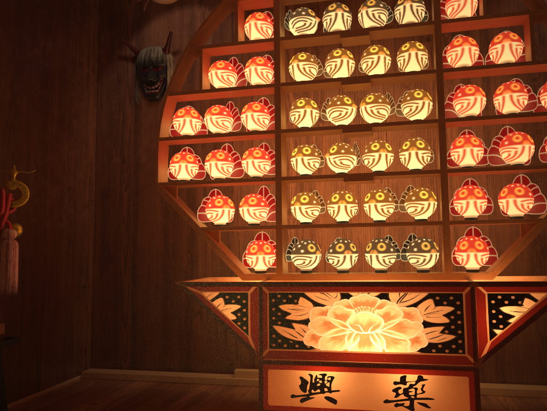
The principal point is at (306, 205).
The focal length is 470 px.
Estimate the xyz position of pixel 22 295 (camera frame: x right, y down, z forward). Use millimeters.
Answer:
(-1470, 465, 2441)

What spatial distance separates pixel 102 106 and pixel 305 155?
5.56ft

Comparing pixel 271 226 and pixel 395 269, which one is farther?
pixel 395 269

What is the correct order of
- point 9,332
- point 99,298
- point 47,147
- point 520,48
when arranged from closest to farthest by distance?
point 520,48 → point 9,332 → point 47,147 → point 99,298

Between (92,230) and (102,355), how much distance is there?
781mm

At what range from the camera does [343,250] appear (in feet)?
6.77

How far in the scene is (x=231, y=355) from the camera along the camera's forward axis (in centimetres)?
278

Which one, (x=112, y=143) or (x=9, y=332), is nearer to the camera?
(x=9, y=332)

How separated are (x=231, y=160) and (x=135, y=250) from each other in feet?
3.67

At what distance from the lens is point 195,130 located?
2.31 metres

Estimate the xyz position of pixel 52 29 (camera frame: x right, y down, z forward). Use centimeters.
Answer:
(-146, -101, 272)

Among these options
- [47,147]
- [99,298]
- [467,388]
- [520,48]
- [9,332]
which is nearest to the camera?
[467,388]

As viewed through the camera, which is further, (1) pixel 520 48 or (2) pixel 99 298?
(2) pixel 99 298

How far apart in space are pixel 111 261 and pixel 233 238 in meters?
0.82

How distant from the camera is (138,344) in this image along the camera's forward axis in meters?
2.90

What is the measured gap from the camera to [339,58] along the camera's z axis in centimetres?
214

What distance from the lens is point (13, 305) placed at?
93.8 inches

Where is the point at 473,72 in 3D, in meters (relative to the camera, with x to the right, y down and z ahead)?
(0.73, -0.58, 2.06)

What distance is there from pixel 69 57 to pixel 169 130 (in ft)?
3.33

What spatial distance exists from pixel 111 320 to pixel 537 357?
2469 millimetres

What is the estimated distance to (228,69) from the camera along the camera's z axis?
2.27 m

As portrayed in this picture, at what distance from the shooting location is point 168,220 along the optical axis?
2933 millimetres

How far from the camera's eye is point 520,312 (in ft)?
5.89
